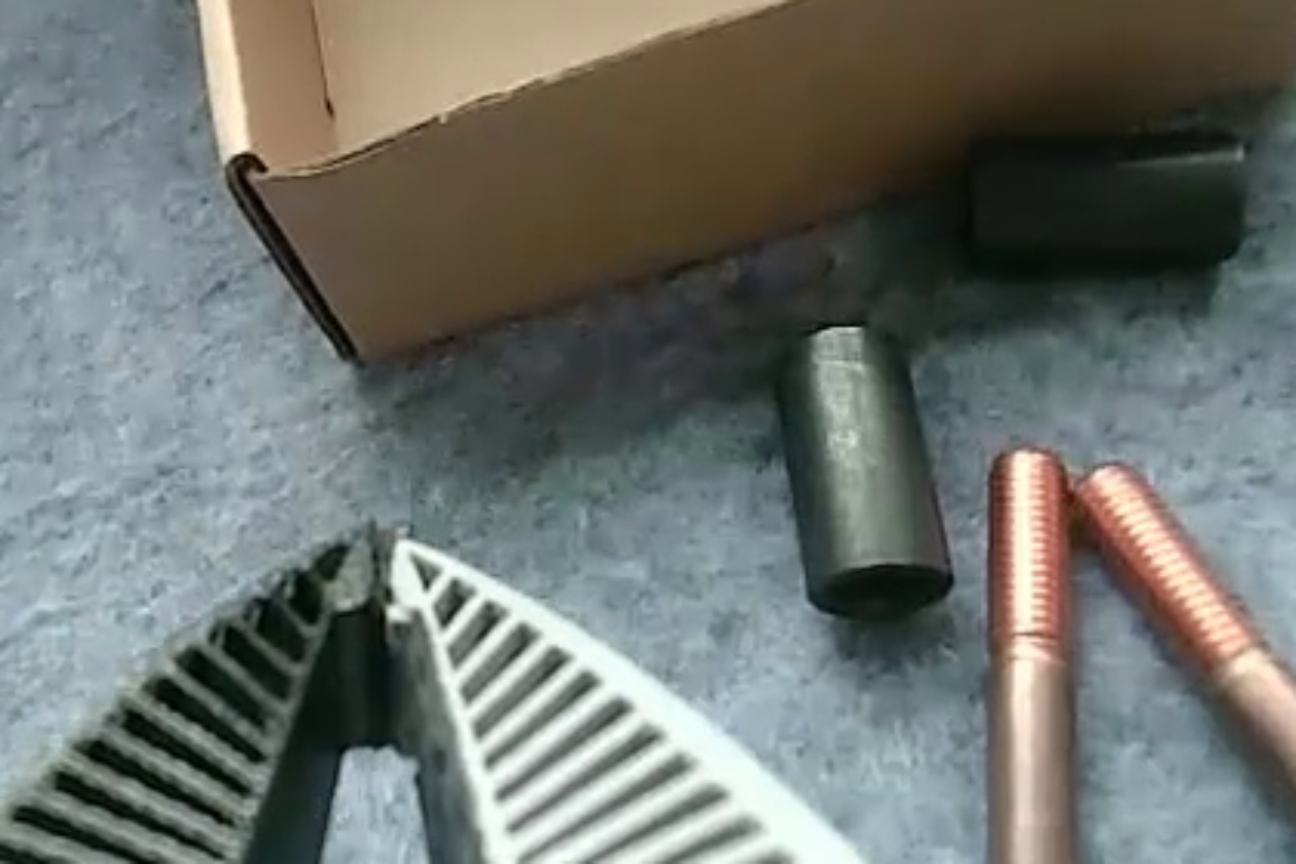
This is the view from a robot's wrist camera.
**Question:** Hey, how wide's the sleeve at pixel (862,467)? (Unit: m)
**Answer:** about 0.017 meters

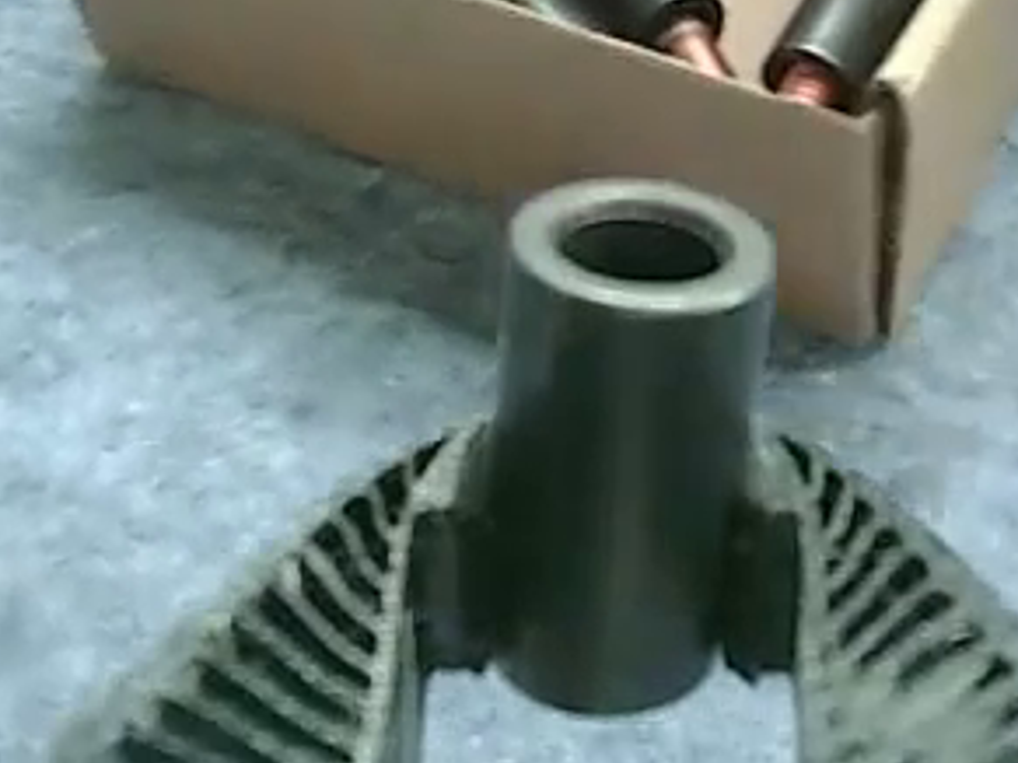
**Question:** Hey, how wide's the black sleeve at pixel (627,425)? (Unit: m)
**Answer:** about 0.018 meters

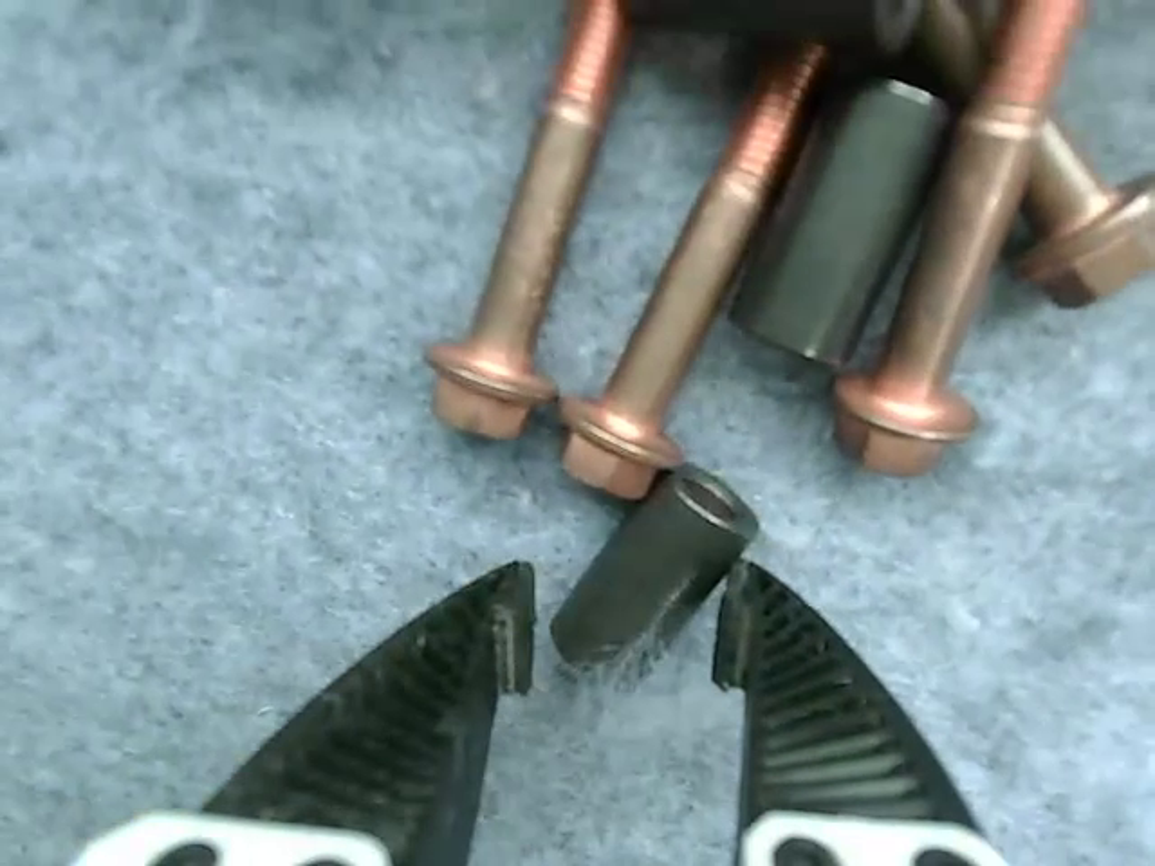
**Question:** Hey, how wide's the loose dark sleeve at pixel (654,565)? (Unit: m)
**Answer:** about 0.016 meters

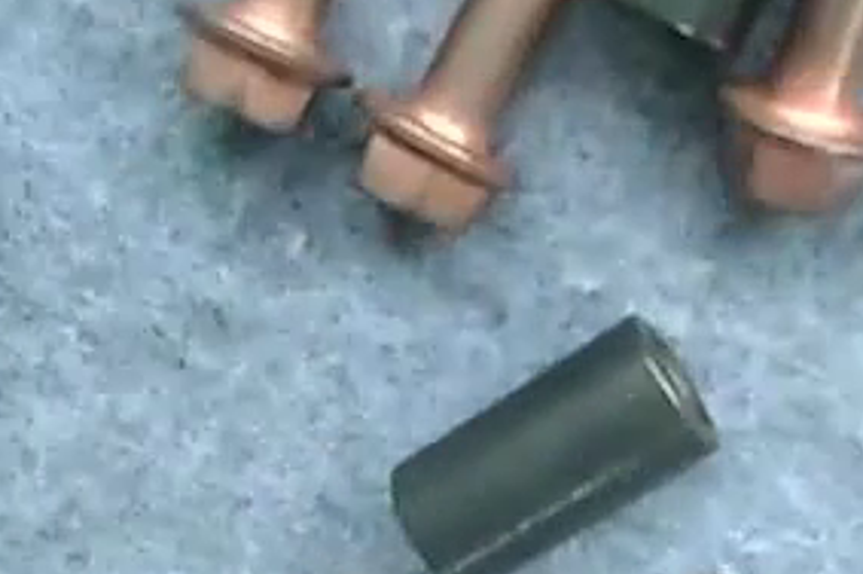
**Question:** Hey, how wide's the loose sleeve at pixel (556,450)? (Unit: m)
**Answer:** about 0.017 meters

